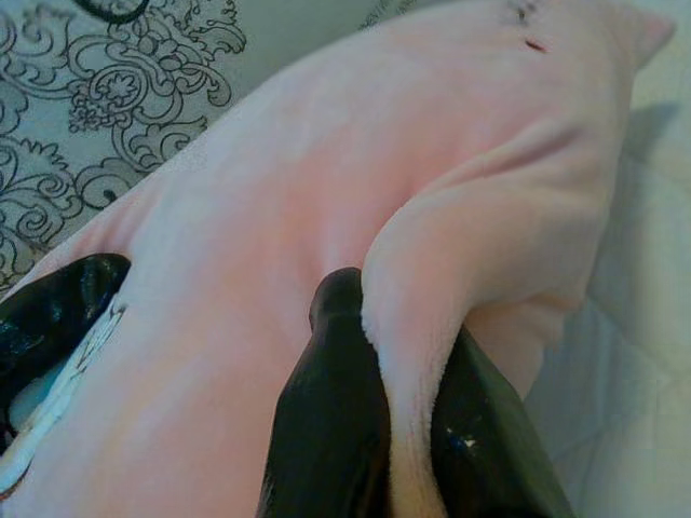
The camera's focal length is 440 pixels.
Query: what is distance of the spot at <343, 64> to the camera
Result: 17.2 cm.
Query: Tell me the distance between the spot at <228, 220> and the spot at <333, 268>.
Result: 4.5 cm.
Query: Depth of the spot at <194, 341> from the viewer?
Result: 11.2 cm.
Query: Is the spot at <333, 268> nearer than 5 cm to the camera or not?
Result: Nope.
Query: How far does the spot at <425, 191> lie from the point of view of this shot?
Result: 10.1 cm.
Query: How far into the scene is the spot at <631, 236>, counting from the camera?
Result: 27.3 cm.
